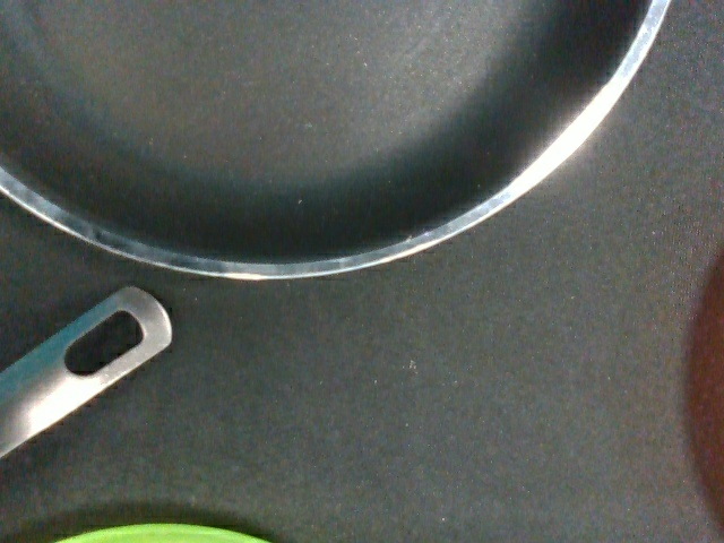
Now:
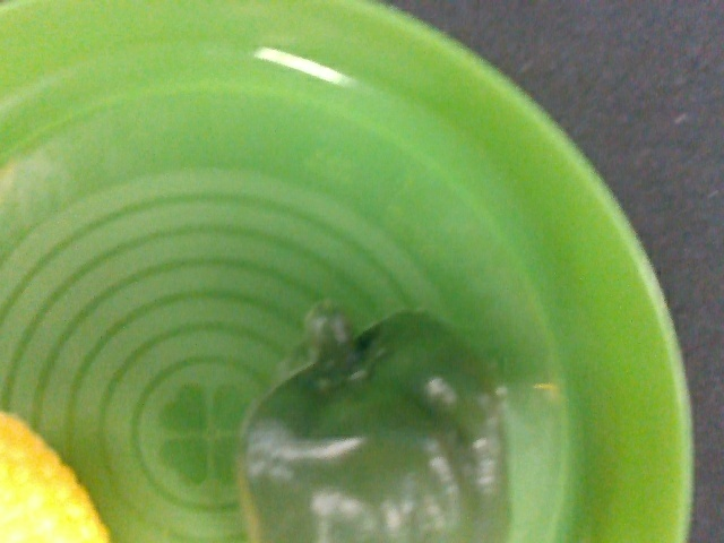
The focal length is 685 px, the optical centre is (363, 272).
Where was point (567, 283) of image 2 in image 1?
out of view
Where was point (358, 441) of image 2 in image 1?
out of view
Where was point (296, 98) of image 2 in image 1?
out of view
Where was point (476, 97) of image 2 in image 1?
out of view
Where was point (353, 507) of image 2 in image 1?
out of view
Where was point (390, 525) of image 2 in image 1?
out of view
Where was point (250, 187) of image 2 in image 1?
out of view
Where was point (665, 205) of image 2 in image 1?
out of view
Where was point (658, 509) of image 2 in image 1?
out of view
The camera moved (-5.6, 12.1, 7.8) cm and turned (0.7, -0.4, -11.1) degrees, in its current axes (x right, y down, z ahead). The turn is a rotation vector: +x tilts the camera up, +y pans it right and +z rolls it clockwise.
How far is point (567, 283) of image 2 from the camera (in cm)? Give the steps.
Same point in image 1: out of view, so can't triangulate
Depth ≈ 14.0 cm
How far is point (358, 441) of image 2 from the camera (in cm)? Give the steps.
Same point in image 1: out of view, so can't triangulate
Depth ≈ 10.3 cm
